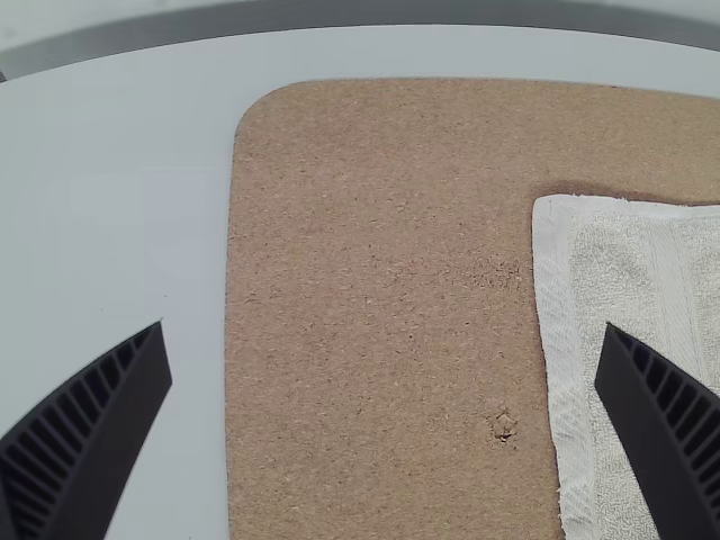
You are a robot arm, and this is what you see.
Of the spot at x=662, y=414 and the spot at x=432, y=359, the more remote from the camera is the spot at x=432, y=359.
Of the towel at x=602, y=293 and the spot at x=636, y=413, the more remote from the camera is the towel at x=602, y=293.
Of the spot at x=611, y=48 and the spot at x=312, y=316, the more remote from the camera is the spot at x=611, y=48.
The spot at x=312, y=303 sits 27.8 centimetres from the camera.
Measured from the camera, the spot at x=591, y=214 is 30.0 centimetres away.
